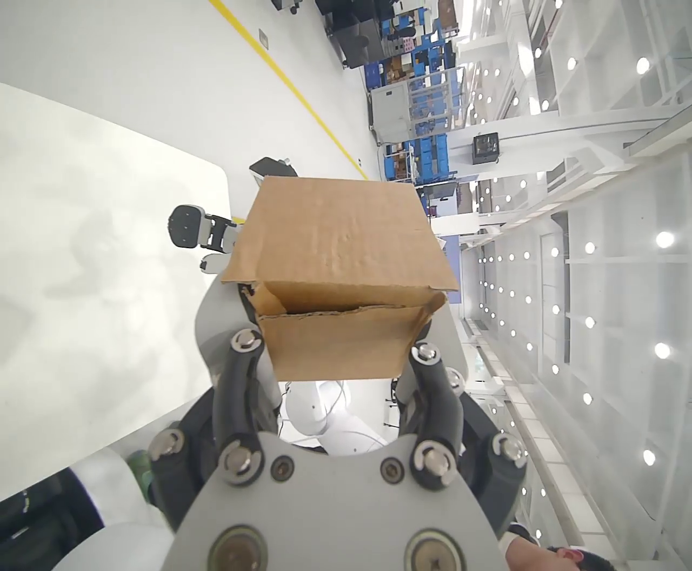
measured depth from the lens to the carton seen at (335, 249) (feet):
0.3
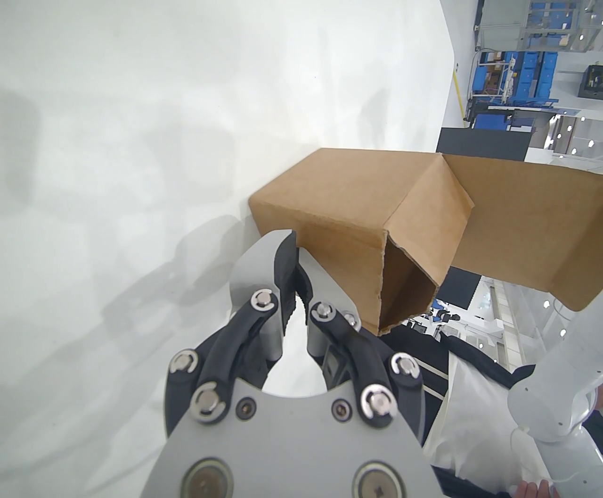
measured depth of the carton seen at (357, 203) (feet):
0.3
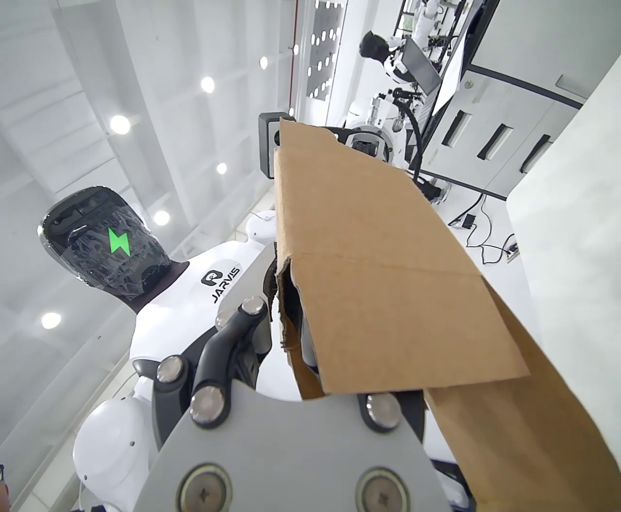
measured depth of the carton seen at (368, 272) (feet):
0.3
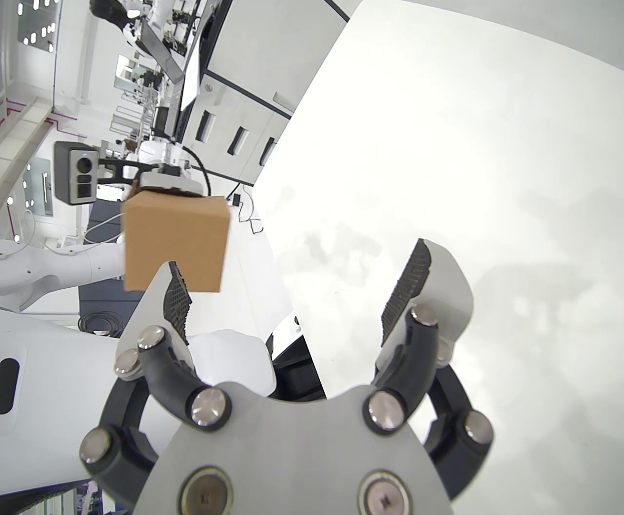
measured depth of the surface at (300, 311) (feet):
1.7
